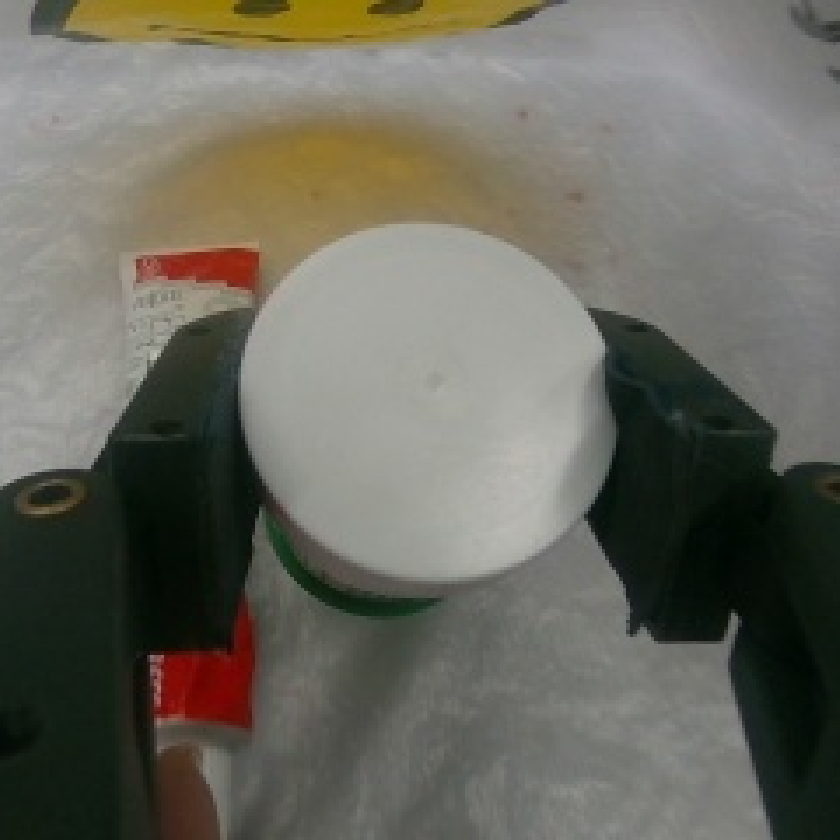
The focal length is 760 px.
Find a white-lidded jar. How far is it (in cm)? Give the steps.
Position in the image: (428, 428)
Edge pixels: (383, 230), (474, 582)
Span in the image = sqrt((474 - 383)^2 + (582 - 230)^2) = 364 px
Real span ≈ 3.8 cm
Distance from the camera = focal length * real span / span in the image = 760 * 3.8 / 364 = 7.9 cm
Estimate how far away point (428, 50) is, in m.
0.249
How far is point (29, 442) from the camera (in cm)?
15.6
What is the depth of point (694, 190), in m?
0.221
